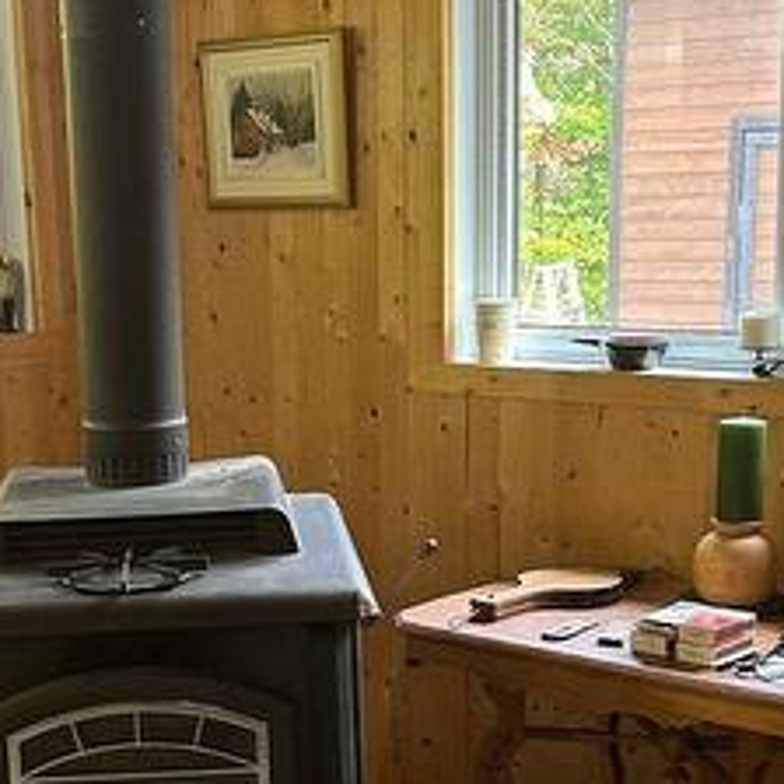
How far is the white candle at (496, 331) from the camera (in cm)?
312.5
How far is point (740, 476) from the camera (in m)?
2.65
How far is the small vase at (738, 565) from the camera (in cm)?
268.9
